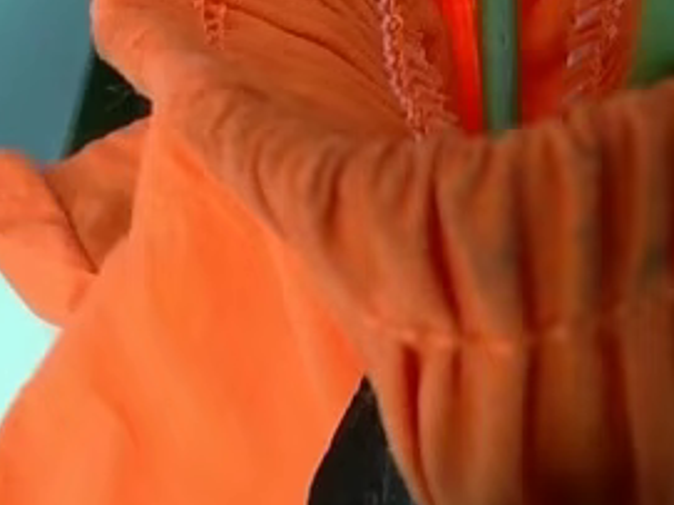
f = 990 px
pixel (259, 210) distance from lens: 7.4 centimeters.
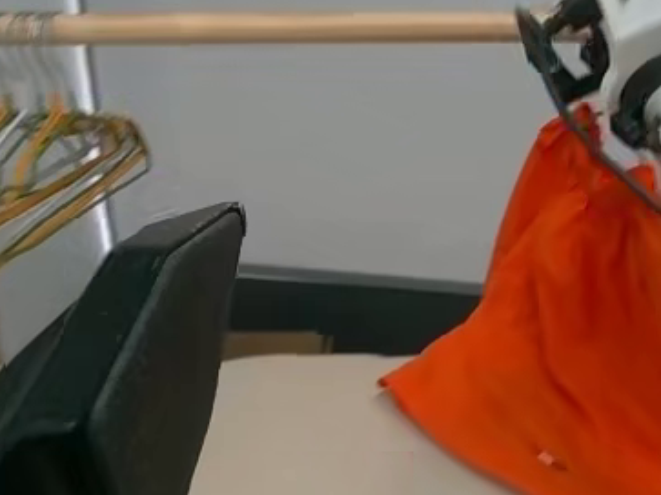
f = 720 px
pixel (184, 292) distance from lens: 8.4 centimeters.
